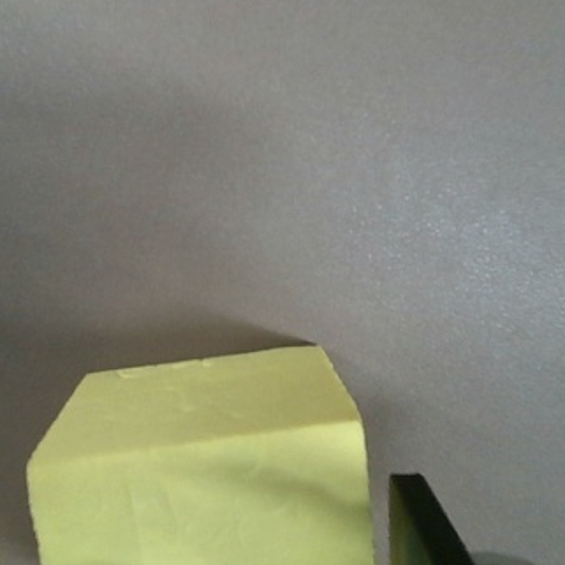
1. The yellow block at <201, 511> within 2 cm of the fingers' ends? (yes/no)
no
